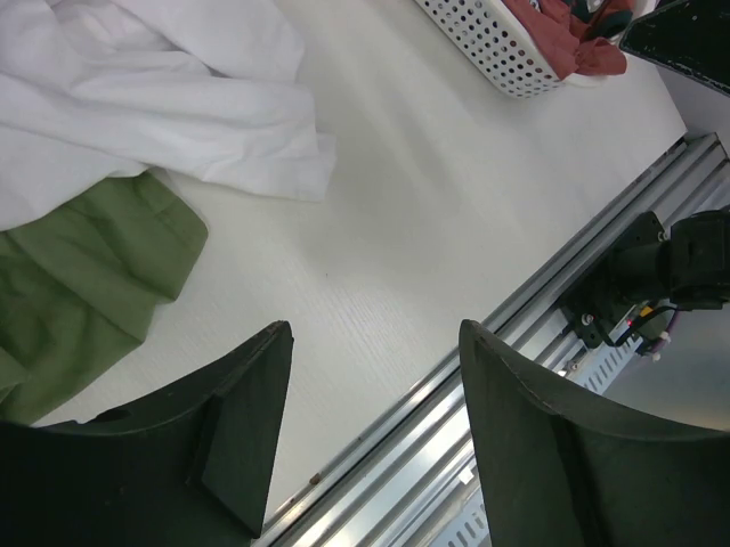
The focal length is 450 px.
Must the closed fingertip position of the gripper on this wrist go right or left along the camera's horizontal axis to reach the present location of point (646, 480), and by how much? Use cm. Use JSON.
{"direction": "right", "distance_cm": 2.9}

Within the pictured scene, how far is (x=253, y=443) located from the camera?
106 mm

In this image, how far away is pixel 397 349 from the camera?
0.397m

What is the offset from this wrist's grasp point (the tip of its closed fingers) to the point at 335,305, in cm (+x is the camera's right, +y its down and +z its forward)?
(-3.0, 0.8, 22.9)

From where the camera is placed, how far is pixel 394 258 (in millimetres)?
405

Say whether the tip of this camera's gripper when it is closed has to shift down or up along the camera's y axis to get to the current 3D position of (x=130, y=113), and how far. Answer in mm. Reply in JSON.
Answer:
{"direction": "up", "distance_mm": 117}

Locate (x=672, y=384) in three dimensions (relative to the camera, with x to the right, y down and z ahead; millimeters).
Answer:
(370, 136, 541)

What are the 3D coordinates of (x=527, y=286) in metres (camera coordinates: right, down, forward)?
(0.165, 0.013, 0.469)

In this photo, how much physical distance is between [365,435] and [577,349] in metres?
0.261

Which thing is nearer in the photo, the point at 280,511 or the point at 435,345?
the point at 280,511

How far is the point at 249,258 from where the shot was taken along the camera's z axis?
13.85 inches

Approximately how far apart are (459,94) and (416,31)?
7.4 cm

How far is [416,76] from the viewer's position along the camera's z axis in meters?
0.436

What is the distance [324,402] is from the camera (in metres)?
0.365

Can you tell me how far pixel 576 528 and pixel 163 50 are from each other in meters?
0.347

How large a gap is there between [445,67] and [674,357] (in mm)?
447

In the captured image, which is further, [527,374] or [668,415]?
[668,415]

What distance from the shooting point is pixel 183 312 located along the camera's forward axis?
1.074 ft

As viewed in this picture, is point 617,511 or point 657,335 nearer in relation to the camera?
point 617,511

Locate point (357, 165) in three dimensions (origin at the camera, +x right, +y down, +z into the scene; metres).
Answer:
(-0.012, -0.097, 0.399)

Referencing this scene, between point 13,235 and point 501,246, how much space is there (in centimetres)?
39.8

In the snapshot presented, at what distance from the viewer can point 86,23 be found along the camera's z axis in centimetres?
27.0

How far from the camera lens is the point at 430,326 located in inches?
16.30

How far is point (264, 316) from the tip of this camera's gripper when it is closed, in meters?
0.220

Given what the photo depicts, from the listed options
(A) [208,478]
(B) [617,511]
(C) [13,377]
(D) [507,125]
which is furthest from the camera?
(D) [507,125]

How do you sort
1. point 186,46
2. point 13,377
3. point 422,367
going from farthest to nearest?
point 422,367
point 186,46
point 13,377

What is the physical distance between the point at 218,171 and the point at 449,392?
0.278 m
